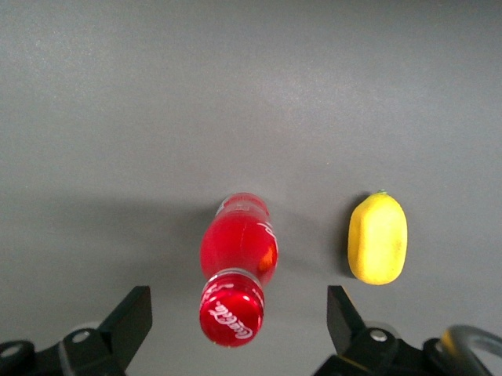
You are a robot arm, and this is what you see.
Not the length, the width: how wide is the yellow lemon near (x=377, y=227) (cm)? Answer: 5.1 centimeters
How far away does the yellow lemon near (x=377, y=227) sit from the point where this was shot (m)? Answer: 0.269 meters
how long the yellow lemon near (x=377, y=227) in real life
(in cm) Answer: 8.6 centimeters
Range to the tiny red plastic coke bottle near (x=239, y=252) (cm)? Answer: 16.0 centimeters
